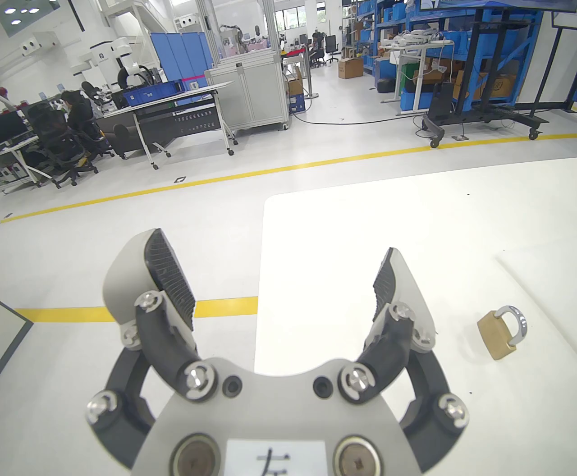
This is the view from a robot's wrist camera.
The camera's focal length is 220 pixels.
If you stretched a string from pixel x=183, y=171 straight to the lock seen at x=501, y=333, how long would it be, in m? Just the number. 2.92
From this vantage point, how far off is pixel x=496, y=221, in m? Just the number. 0.35
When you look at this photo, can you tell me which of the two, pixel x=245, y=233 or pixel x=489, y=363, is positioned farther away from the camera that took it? pixel x=245, y=233
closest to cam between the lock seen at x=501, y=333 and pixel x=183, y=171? lock seen at x=501, y=333
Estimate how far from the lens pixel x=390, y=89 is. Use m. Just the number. 3.66
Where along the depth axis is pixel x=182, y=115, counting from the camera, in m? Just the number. 2.54
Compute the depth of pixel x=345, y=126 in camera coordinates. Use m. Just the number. 2.71
